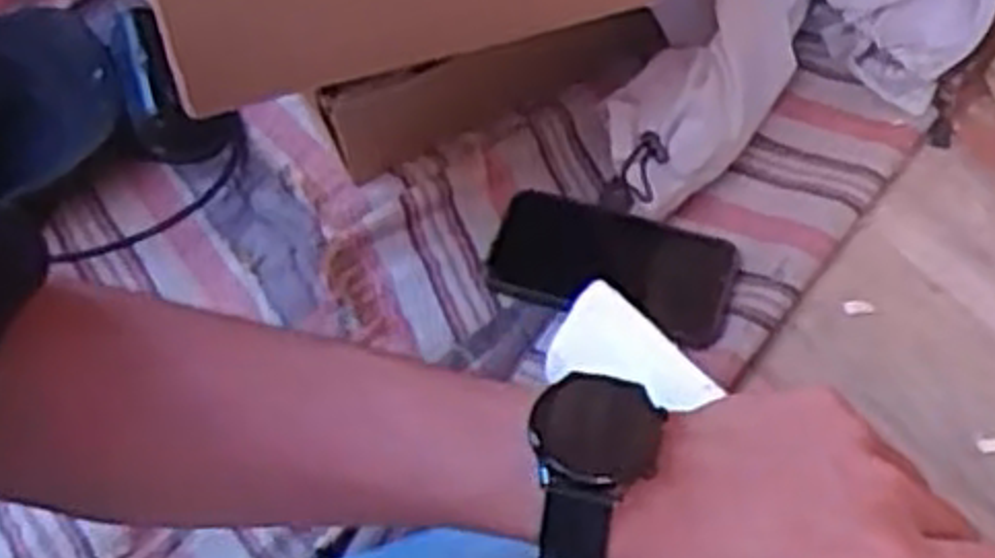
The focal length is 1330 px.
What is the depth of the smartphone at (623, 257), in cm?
82.7
